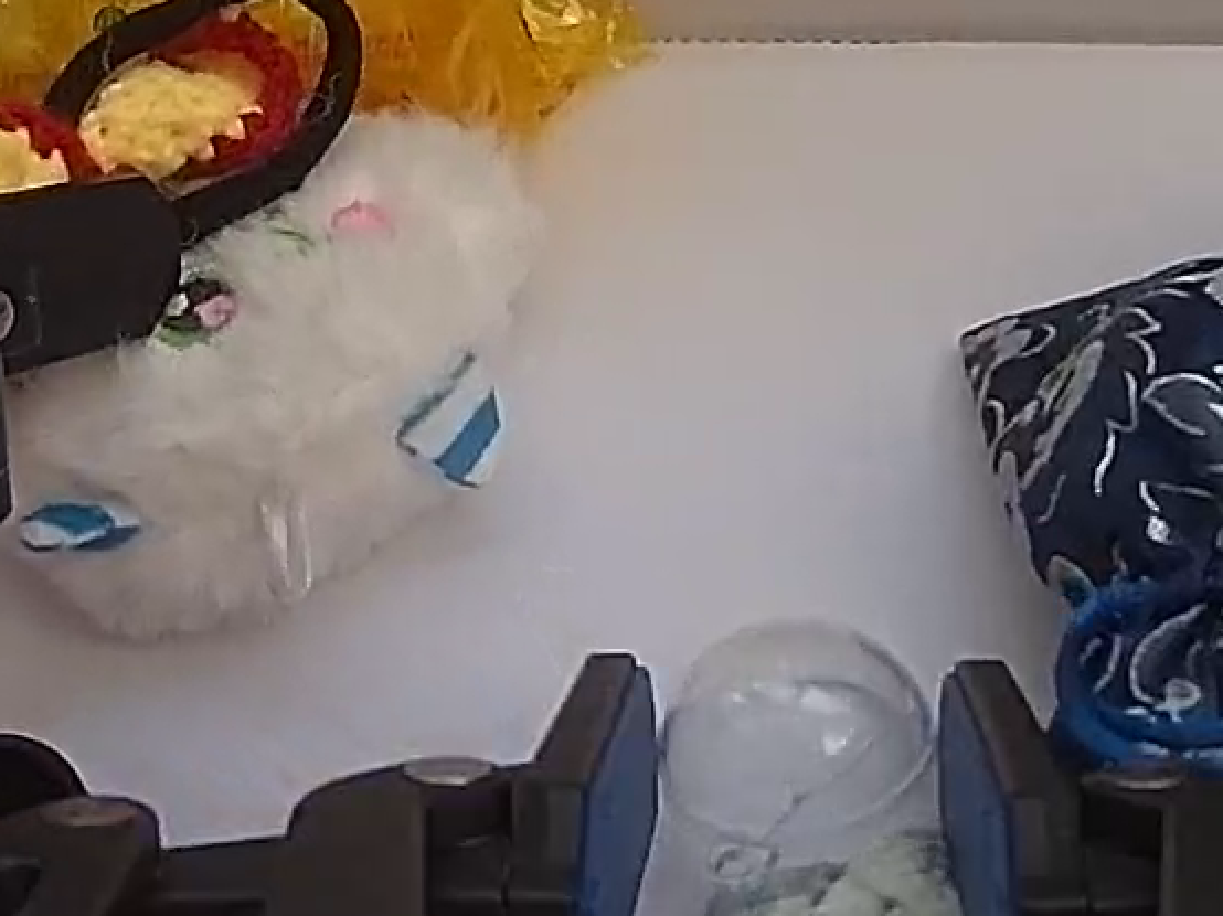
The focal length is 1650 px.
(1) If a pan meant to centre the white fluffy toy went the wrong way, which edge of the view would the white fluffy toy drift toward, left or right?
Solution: Left
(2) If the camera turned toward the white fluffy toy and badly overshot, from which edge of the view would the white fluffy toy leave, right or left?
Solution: Right
